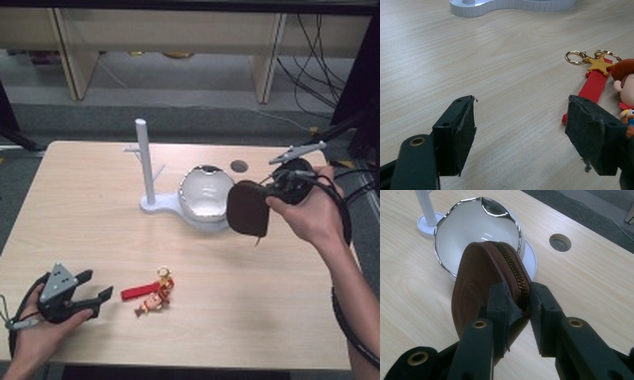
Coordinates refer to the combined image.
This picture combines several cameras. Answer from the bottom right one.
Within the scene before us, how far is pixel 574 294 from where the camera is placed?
0.330 meters

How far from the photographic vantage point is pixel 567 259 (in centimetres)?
36.3

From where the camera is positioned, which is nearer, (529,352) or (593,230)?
(529,352)

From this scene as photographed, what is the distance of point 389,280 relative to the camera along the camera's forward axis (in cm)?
29.0

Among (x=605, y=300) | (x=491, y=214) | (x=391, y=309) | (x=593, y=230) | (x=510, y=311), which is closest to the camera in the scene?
(x=510, y=311)

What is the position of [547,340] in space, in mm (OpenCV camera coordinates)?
(18, 25, 78)

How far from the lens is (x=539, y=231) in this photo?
0.386 m

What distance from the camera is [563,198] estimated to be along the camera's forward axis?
4.863 feet

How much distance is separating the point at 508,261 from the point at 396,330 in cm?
24.0

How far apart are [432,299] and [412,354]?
0.247m

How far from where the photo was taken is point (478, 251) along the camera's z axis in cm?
12.8

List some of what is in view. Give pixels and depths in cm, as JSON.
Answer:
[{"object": "brown leather pouch", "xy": [470, 288], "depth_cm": 14.2}]

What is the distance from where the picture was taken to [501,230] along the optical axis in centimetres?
25.3

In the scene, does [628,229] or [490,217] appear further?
[628,229]

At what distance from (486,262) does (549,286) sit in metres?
0.235

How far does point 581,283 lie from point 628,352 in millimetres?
140

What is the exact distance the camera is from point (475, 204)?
24.4 centimetres

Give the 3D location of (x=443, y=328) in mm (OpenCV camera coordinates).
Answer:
(-100, 69, 269)
